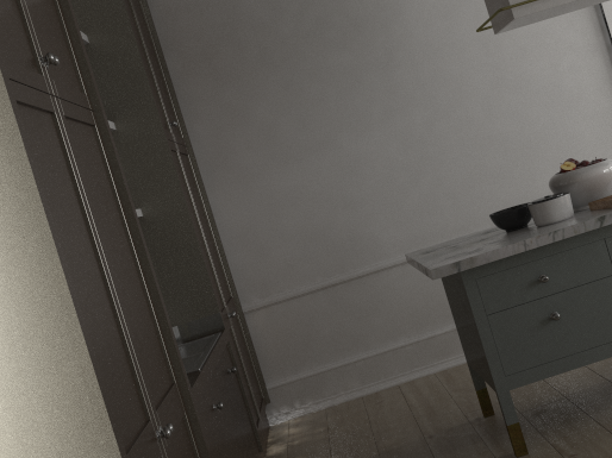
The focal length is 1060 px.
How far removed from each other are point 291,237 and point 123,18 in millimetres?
1572

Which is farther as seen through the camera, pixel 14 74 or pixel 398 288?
pixel 398 288

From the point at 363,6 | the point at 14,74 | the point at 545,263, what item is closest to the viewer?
the point at 14,74

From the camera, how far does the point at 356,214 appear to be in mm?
5470

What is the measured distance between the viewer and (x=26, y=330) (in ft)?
6.66

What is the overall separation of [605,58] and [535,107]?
1.51 feet

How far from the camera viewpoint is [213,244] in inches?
210

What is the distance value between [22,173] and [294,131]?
137 inches

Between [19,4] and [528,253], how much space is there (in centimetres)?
192

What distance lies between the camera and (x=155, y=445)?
248cm

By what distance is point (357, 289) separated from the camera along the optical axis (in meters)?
5.48

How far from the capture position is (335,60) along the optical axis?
17.8ft

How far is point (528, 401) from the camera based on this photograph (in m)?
4.32

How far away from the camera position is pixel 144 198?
4.41 metres

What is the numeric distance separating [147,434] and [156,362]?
1.46 ft

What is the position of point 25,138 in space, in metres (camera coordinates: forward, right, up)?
(2.05, -0.53, 0.17)

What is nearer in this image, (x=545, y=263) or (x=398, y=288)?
(x=545, y=263)

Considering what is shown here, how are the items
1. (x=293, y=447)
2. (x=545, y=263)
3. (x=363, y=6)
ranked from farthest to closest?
1. (x=363, y=6)
2. (x=293, y=447)
3. (x=545, y=263)

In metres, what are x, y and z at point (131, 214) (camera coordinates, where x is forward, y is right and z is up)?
(3.03, -0.49, 0.04)

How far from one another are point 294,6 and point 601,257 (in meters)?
2.46

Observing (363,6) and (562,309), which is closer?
(562,309)

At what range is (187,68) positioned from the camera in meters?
5.44

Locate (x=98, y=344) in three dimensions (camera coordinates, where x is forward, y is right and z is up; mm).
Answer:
(2265, -433, -241)
